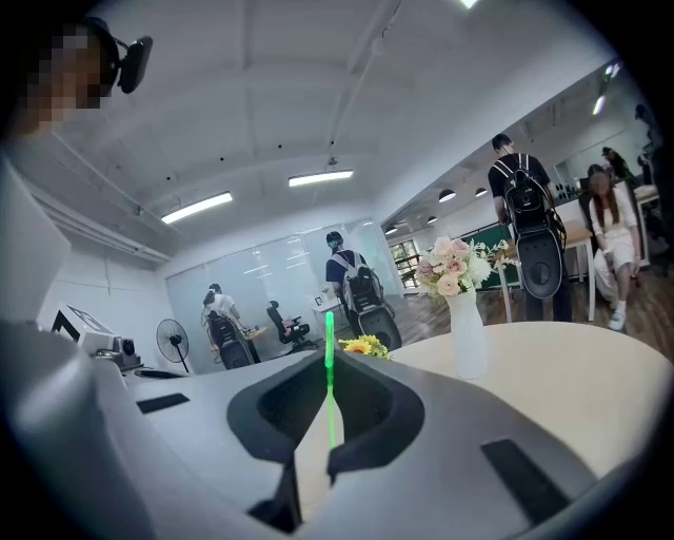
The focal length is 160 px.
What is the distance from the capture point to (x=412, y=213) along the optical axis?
4077mm

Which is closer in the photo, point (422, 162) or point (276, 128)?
point (276, 128)

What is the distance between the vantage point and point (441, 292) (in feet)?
0.843

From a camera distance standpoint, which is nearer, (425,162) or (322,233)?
(425,162)

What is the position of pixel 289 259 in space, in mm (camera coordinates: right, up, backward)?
(-942, 252, -3204)

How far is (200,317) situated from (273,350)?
1600 millimetres

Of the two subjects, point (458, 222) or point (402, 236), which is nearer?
point (458, 222)

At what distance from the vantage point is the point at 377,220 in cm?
391.8

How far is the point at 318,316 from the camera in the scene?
2.808m

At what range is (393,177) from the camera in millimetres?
2979

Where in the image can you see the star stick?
(328, 353)

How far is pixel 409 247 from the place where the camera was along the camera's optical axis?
4.156 meters

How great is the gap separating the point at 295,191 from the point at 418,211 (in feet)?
10.899

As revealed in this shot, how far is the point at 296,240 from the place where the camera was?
10.864 ft

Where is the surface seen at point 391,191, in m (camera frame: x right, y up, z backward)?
(1.252, 1.789, -3.191)

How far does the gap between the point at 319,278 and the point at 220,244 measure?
2.219 meters

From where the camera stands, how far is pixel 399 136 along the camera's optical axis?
236.1 centimetres

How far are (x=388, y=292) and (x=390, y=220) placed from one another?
183.8 centimetres
